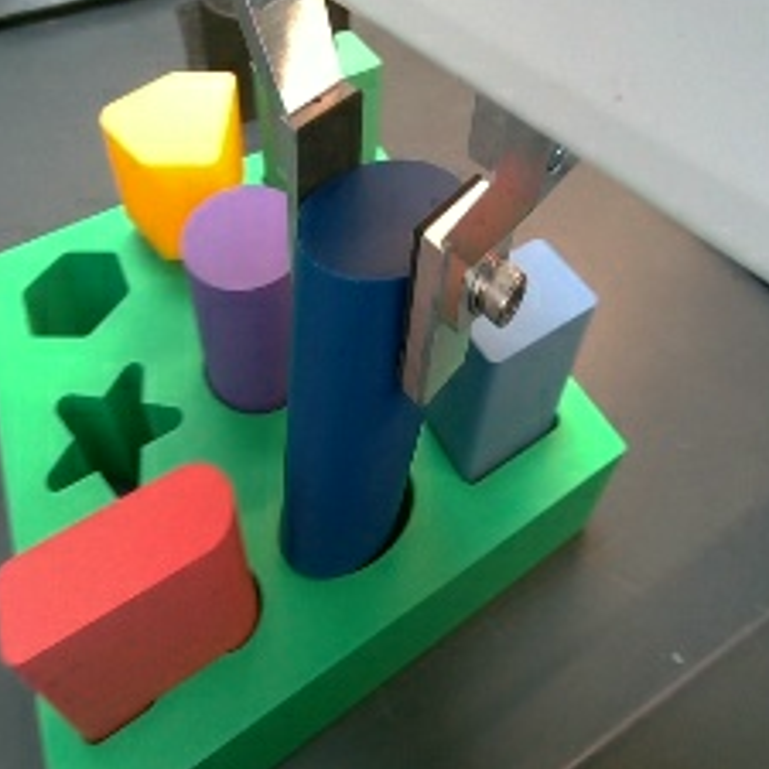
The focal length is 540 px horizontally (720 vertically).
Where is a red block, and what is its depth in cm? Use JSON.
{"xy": [124, 603], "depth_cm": 13.8}
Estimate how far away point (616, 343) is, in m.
0.32
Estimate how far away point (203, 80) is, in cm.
26.5
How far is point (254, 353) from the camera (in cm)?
21.0
